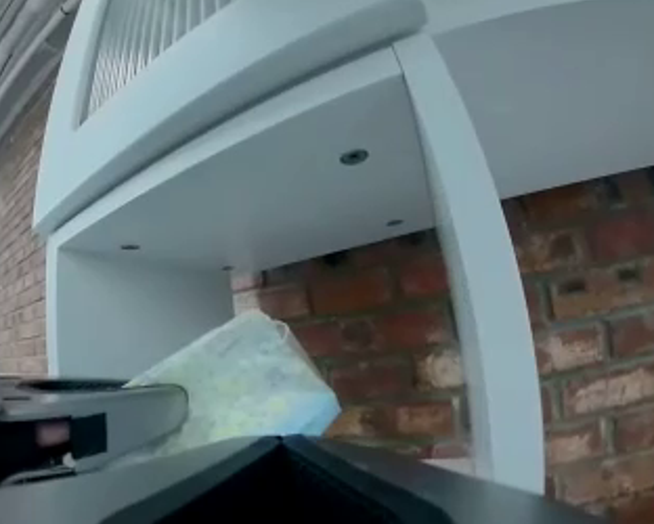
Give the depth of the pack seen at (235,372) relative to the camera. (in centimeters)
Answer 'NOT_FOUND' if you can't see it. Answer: 18.0
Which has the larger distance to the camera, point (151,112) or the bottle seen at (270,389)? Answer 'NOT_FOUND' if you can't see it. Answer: NOT_FOUND
